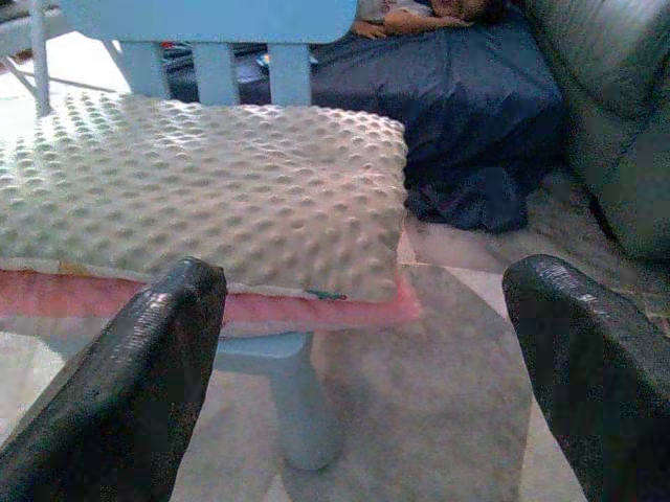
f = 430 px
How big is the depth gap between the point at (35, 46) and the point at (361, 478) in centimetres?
11.4cm

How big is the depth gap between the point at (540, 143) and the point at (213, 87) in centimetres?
37.1cm

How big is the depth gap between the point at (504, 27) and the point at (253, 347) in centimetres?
63.8cm

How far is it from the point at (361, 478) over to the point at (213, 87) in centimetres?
54.2cm

